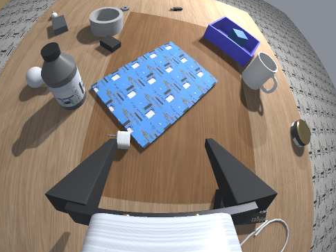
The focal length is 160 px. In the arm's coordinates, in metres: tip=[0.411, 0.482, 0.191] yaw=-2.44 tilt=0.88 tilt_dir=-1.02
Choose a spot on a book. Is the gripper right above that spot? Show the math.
Book: pixel (154, 91)
Going straight down, the gripper lands at: (145, 162)
Error right in the picture ~ 0.011 m
Error up in the picture ~ 0.145 m
Picture right, in the arm's axes = (cos(yaw), sin(yaw)) = (cos(-2.44), sin(-2.44)) = (-0.764, -0.645)
Picture up, in the arm's axes = (-sin(yaw), cos(yaw)) = (0.645, -0.764)
Move = error right * picture right + error up * picture up = 0.011 * (-0.764, -0.645) + 0.145 * (0.645, -0.764) = (0.085, -0.118) m
New position = tip + move = (0.411, 0.482) + (0.085, -0.118) = (0.496, 0.364) m
Length of the move = sqrt(0.085**2 + (-0.118)**2) = 0.145 m
Lined up (within 0.02 m)? 0.145 >= 0.02, so no
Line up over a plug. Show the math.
Plug: pixel (122, 139)
Going straight down, the gripper lands at: (145, 162)
Error right in the picture ~ -0.042 m
Error up in the picture ~ 0.032 m
Picture right, in the arm's axes = (cos(yaw), sin(yaw)) = (cos(-2.44), sin(-2.44)) = (-0.764, -0.645)
Picture up, in the arm's axes = (-sin(yaw), cos(yaw)) = (0.645, -0.764)
Move = error right * picture right + error up * picture up = -0.042 * (-0.764, -0.645) + 0.032 * (0.645, -0.764) = (0.053, 0.003) m
New position = tip + move = (0.411, 0.482) + (0.053, 0.003) = (0.464, 0.485) m
Length of the move = sqrt(0.053**2 + 0.003**2) = 0.053 m
Already lined up (within 0.02 m)? 0.053 >= 0.02, so no
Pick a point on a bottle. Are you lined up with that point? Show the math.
Bottle: pixel (62, 77)
Going straight down, the gripper lands at: (145, 162)
Error right in the picture ~ -0.143 m
Error up in the picture ~ 0.099 m
Picture right, in the arm's axes = (cos(yaw), sin(yaw)) = (cos(-2.44), sin(-2.44)) = (-0.764, -0.645)
Picture up, in the arm's axes = (-sin(yaw), cos(yaw)) = (0.645, -0.764)
Move = error right * picture right + error up * picture up = -0.143 * (-0.764, -0.645) + 0.099 * (0.645, -0.764) = (0.173, 0.017) m
New position = tip + move = (0.411, 0.482) + (0.173, 0.017) = (0.584, 0.499) m
Length of the move = sqrt(0.173**2 + 0.017**2) = 0.174 m
Lined up (within 0.02 m)? 0.174 >= 0.02, so no
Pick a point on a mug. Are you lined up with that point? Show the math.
Mug: pixel (260, 72)
Going straight down, the gripper lands at: (145, 162)
Error right in the picture ~ 0.285 m
Error up in the picture ~ 0.208 m
Picture right, in the arm's axes = (cos(yaw), sin(yaw)) = (cos(-2.44), sin(-2.44)) = (-0.764, -0.645)
Picture up, in the arm's axes = (-sin(yaw), cos(yaw)) = (0.645, -0.764)
Move = error right * picture right + error up * picture up = 0.285 * (-0.764, -0.645) + 0.208 * (0.645, -0.764) = (-0.084, -0.343) m
New position = tip + move = (0.411, 0.482) + (-0.084, -0.343) = (0.327, 0.139) m
Length of the move = sqrt((-0.084)**2 + (-0.343)**2) = 0.353 m
Lined up (within 0.02 m)? 0.353 >= 0.02, so no
